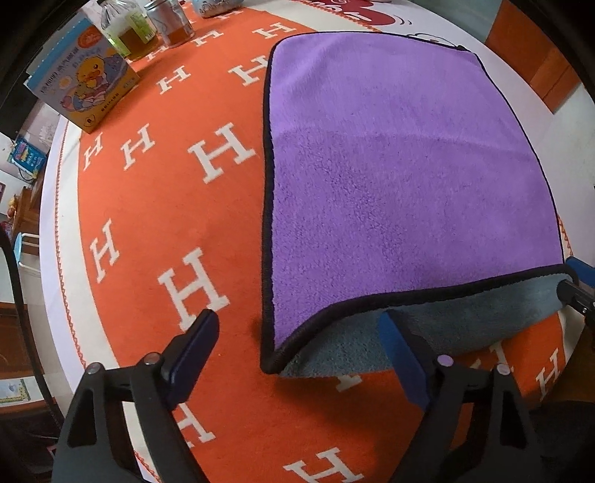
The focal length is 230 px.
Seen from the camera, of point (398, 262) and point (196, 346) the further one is point (398, 262).
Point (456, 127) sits 5.5 inches from the camera.
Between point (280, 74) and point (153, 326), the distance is 9.6 inches.
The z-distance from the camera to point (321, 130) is 5.8 inches.
